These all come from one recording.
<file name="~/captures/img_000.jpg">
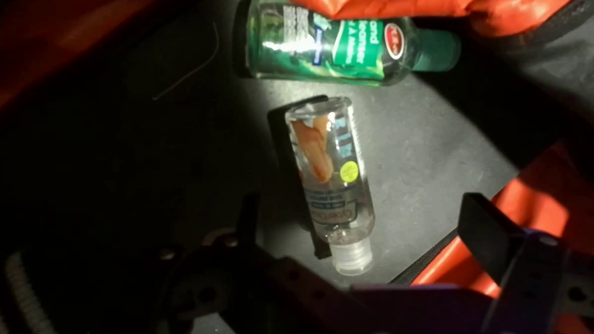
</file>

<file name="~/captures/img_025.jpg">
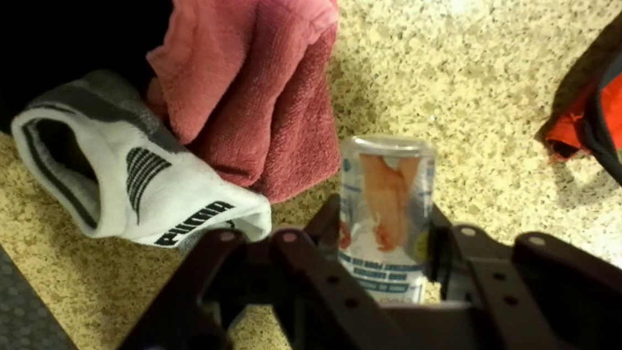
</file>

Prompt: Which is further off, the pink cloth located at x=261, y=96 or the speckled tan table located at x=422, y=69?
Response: The speckled tan table

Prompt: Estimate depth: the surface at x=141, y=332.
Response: 8.4 cm

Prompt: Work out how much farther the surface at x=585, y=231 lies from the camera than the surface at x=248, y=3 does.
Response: 9.2 cm

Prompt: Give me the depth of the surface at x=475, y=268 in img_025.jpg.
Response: 10.2 cm

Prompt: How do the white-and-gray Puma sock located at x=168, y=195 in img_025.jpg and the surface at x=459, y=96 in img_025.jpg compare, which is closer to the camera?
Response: The white-and-gray Puma sock located at x=168, y=195 in img_025.jpg

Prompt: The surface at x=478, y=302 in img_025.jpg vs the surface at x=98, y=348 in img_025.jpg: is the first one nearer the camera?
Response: Yes

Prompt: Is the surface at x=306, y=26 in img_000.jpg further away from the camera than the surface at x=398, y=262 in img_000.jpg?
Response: No

